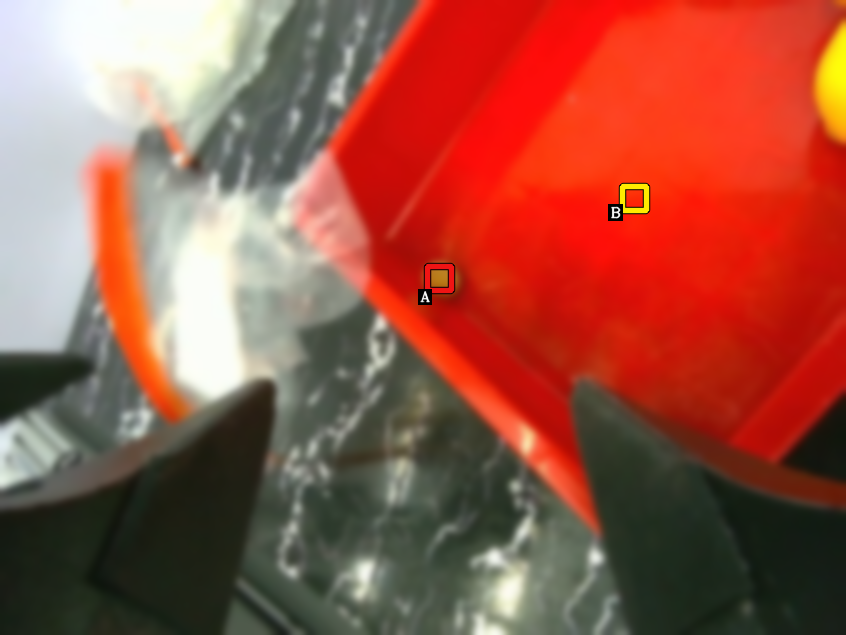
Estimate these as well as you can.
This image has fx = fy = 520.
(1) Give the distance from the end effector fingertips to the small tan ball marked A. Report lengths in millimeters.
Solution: 181 millimetres.
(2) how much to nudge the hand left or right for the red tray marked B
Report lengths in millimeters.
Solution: 116 millimetres to the right.
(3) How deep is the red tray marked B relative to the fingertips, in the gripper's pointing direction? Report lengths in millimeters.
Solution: 154 millimetres.
